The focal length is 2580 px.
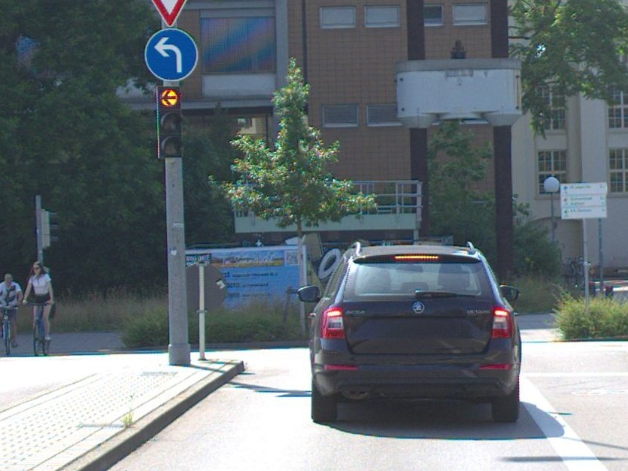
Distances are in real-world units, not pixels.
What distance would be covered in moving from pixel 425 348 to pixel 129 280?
55501 millimetres

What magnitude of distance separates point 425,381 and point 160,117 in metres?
59.7

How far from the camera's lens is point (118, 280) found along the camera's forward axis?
249 ft

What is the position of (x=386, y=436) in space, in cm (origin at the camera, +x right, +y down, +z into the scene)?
(56, 152, 1968)

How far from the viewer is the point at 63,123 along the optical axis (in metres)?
68.4

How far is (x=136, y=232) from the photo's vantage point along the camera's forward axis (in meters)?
75.1

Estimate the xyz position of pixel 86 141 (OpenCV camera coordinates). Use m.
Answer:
(-5.97, -2.45, 68.28)

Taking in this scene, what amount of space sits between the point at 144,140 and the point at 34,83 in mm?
3618

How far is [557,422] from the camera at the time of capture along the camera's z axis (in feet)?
68.4

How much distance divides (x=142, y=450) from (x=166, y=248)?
57.1 m

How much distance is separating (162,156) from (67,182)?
111 inches

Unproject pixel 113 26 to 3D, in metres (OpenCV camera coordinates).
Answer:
(-5.40, -5.58, 69.85)

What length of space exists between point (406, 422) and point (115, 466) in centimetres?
501

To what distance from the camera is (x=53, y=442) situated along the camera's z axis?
57.6 feet

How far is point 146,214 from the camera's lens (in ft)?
231

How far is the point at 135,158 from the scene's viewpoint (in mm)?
69676

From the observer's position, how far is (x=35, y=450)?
16833 mm

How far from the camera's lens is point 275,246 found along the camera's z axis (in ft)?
219
